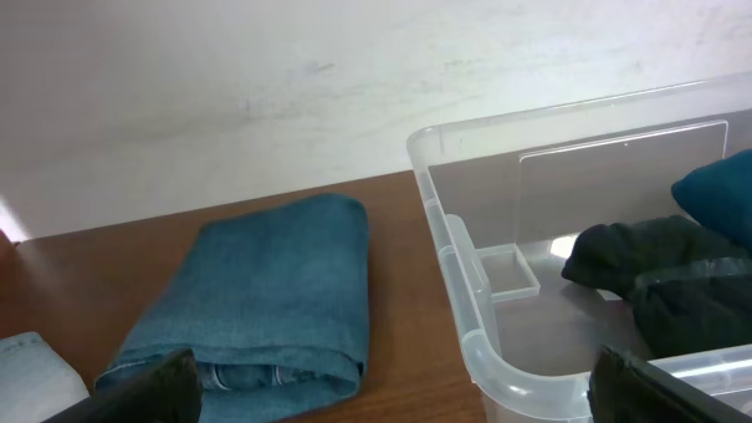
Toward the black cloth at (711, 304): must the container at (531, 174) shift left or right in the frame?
right
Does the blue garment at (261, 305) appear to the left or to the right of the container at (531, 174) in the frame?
left
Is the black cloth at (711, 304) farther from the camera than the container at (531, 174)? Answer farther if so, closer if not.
closer
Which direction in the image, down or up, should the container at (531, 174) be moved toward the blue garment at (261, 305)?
down
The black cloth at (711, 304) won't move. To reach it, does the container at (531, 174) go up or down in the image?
down
